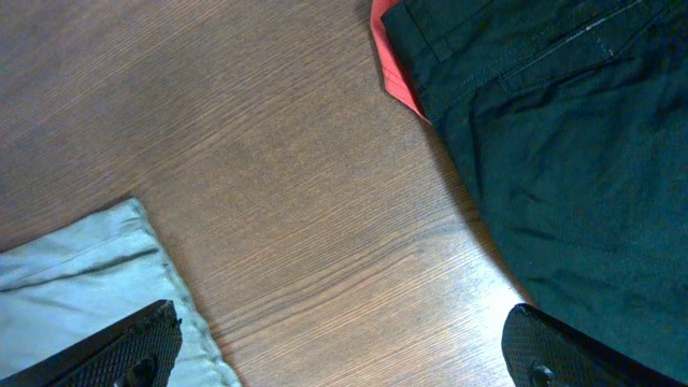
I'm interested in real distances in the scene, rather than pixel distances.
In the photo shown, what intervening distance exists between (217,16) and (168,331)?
11.78 inches

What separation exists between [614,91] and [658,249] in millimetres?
127

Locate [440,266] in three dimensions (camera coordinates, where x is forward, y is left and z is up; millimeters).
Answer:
(312, -89, -66)

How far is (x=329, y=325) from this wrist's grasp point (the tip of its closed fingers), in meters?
0.24

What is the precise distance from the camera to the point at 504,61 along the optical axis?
0.862 feet

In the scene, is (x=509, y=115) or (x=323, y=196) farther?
(x=323, y=196)

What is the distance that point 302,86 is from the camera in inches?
12.16

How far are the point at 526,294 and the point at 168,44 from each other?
0.39 metres

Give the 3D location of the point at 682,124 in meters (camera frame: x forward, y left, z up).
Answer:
(0.240, -0.237, 0.047)

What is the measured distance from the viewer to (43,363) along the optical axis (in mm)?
60

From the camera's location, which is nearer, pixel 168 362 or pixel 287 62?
pixel 168 362

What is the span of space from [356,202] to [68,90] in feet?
0.94

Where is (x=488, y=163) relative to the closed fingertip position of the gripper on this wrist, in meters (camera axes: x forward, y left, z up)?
(0.179, -0.116, 0.057)

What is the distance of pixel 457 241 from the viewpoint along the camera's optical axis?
310 mm

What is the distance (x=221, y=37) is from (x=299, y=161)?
0.430 feet

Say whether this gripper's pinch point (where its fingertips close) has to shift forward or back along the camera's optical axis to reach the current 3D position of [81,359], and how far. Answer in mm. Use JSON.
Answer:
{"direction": "back", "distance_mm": 33}

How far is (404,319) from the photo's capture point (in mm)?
318

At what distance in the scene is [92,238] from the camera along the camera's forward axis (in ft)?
1.08

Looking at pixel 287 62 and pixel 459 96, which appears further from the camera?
pixel 287 62

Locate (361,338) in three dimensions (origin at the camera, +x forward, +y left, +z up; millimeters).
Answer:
(321, -19, -135)

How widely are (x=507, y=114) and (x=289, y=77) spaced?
0.18 meters

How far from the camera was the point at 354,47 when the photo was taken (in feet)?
1.00

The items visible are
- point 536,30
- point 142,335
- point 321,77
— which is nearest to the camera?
point 142,335

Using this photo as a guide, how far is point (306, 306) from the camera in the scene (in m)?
0.32

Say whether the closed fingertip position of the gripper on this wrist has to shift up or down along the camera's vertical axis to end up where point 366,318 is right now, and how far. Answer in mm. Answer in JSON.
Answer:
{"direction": "down", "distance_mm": 81}

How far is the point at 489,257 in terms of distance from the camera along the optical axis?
1.014 feet

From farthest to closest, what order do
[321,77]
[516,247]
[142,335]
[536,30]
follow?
[321,77], [516,247], [536,30], [142,335]
